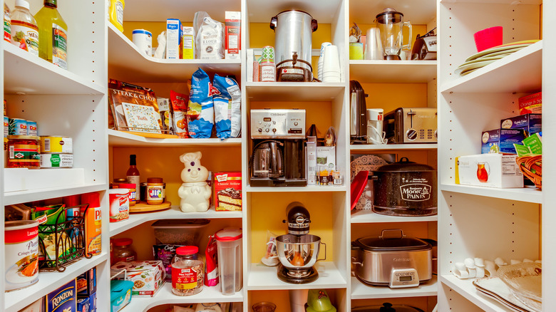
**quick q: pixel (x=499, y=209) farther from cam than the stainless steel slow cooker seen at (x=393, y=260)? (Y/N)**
N

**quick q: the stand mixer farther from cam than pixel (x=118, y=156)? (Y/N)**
N

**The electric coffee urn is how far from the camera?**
Roughly 1.75 m from the viewpoint.

